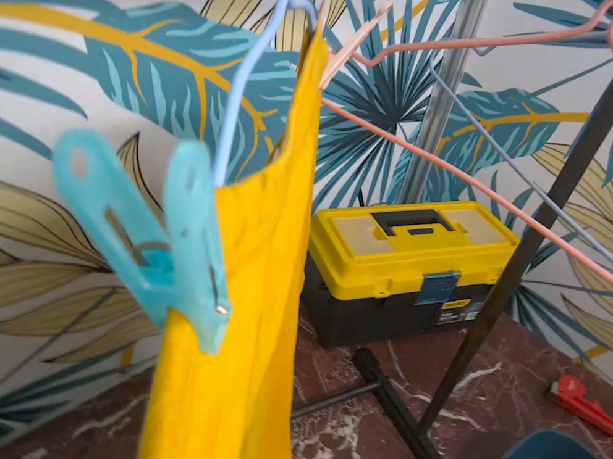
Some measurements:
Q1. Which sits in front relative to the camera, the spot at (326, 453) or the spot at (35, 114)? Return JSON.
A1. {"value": "spot at (35, 114)"}

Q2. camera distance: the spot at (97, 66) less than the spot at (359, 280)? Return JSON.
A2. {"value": true}

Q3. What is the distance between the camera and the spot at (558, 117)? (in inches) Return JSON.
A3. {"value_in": 30.0}

